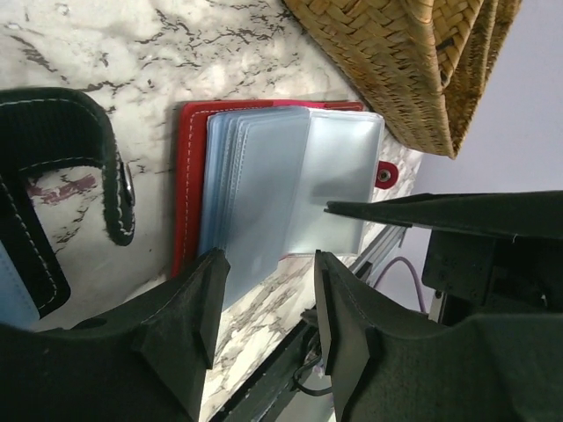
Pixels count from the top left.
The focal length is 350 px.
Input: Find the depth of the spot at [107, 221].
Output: Somewhere near 0.064 metres.
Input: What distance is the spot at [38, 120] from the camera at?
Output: The spot at [38, 120] sits about 0.082 metres away.
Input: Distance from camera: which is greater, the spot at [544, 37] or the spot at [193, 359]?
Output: The spot at [544, 37], by depth.
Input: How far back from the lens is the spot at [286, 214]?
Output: It's 0.195 metres away.
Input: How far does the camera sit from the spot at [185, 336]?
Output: It's about 0.095 metres away.
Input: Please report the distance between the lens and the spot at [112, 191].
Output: 0.063 metres or so.
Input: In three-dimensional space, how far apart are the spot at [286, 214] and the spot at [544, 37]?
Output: approx 0.527 metres
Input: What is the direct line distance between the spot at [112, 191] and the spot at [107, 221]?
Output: Estimated: 0.006 metres.
